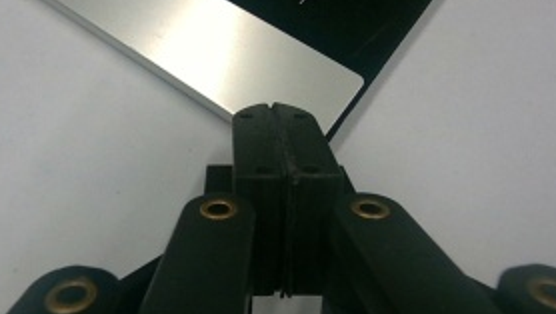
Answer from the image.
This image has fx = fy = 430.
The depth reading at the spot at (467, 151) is 5 inches.
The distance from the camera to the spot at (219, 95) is 5 inches.
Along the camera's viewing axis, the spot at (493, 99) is 5 inches out.
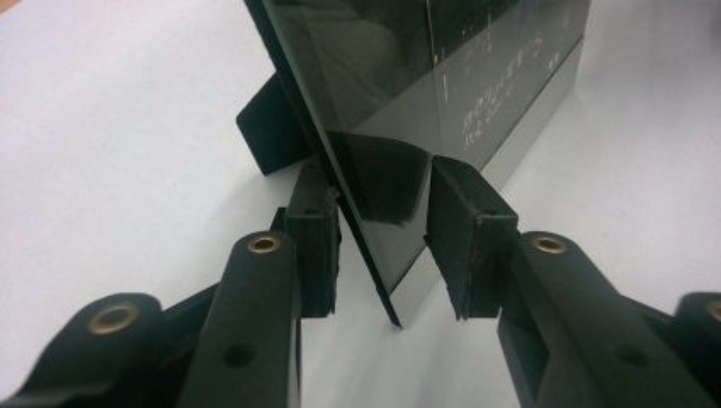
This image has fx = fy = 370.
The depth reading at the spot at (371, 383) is 5 inches.
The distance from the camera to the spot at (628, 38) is 9 inches.
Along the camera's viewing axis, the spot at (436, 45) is 4 inches out.
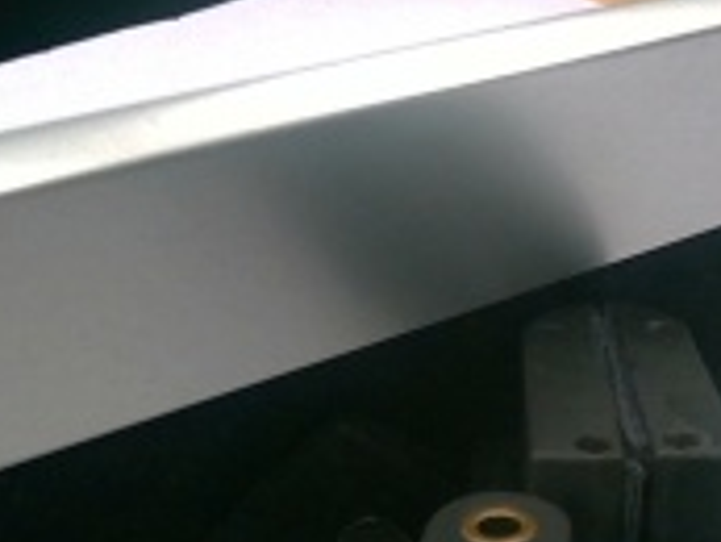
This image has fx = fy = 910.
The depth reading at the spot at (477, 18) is 18 inches.
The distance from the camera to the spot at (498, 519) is 3 inches.
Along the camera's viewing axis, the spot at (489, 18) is 18 inches out.
